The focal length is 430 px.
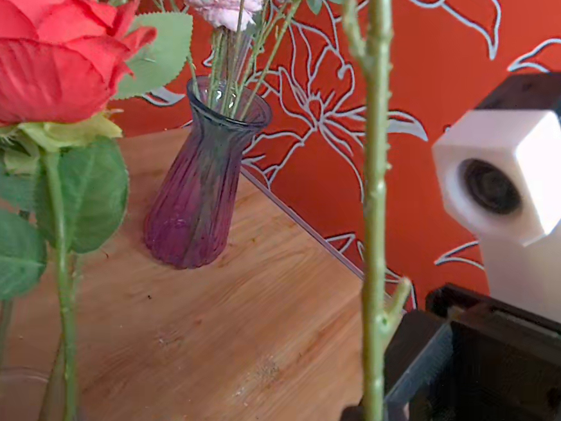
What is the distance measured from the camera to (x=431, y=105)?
2.096 ft

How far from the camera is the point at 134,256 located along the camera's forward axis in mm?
600

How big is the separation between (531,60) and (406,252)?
1.167 ft

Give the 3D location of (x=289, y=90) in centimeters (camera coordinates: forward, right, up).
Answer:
(80.4, 2.4, 21.0)

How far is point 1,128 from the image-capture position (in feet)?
0.600

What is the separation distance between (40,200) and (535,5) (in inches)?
23.34

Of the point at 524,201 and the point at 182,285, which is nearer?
the point at 524,201

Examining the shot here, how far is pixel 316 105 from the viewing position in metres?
0.776

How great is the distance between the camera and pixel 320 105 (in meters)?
0.769

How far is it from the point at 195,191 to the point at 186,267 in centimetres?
10.7

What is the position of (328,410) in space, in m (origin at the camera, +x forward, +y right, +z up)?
(0.522, 0.063, -0.218)

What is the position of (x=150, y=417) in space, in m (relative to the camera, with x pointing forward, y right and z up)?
(0.461, -0.117, -0.183)

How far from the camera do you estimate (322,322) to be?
61.9cm

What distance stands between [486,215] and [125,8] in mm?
161

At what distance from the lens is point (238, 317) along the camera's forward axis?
58.1 centimetres

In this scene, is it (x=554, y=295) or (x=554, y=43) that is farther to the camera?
(x=554, y=43)

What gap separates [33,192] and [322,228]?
2.181 ft

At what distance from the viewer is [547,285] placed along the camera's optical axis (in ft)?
0.432

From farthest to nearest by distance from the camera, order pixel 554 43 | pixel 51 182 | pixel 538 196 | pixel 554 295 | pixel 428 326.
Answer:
pixel 554 43 → pixel 51 182 → pixel 428 326 → pixel 554 295 → pixel 538 196

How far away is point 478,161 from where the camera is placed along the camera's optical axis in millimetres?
111

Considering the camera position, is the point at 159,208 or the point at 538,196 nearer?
the point at 538,196

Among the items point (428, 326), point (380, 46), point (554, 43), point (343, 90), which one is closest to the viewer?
point (380, 46)
